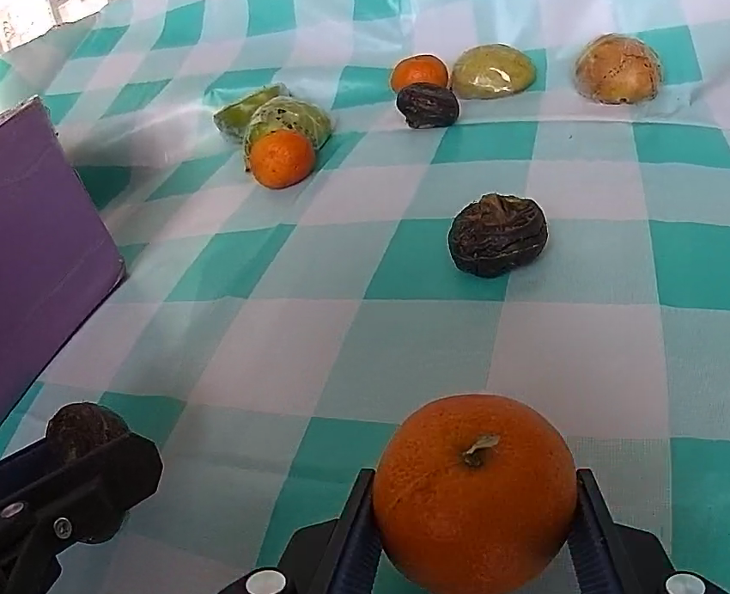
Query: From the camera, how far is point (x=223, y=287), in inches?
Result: It's roughly 9.9 inches from the lens.
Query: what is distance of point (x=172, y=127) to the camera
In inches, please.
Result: Approximately 16.6 inches.
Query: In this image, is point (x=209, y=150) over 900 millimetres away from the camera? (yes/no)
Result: No
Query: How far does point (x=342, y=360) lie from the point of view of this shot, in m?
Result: 0.190 metres, roughly.
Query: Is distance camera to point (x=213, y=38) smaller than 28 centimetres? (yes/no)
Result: No
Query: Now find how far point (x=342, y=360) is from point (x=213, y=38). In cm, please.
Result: Close to 43.8 centimetres.
